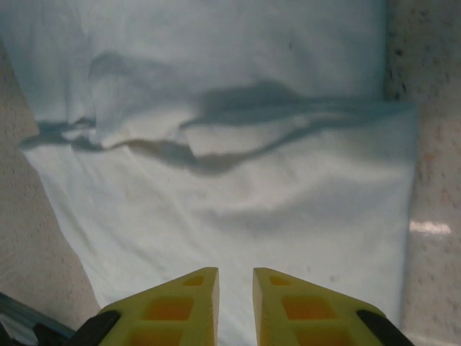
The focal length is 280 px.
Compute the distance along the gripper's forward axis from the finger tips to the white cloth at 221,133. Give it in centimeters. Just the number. 7.7
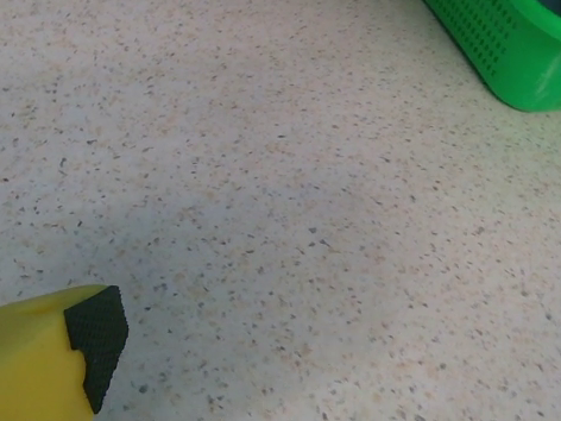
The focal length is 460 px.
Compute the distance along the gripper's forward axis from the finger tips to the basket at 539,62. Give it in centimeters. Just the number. 25.7
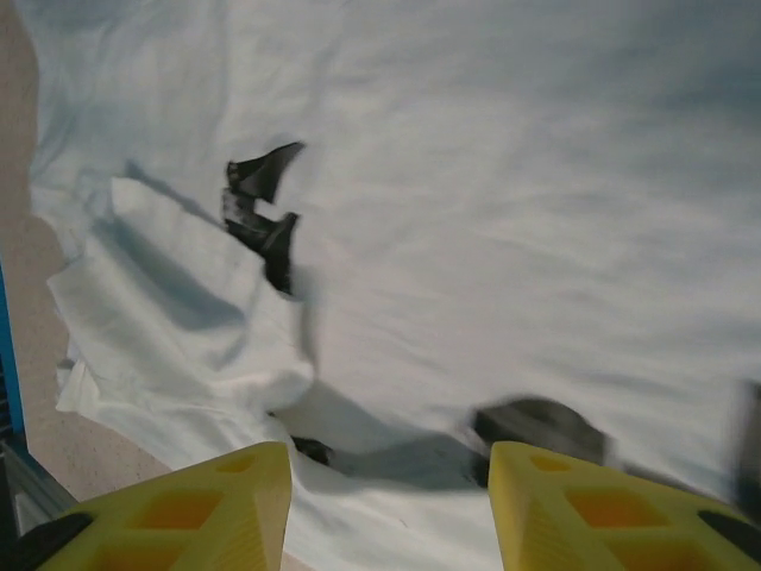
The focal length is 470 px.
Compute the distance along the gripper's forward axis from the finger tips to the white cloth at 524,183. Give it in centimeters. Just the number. 9.1
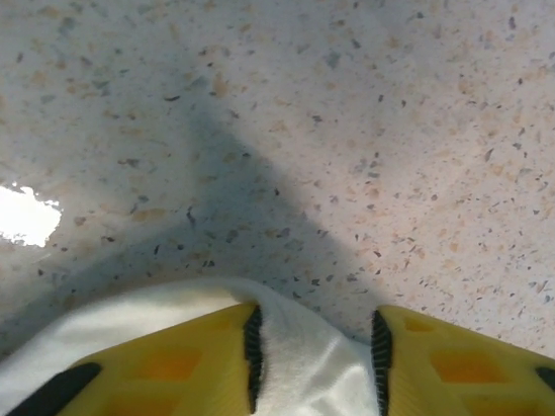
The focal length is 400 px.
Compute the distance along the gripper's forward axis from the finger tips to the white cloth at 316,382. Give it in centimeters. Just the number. 1.4
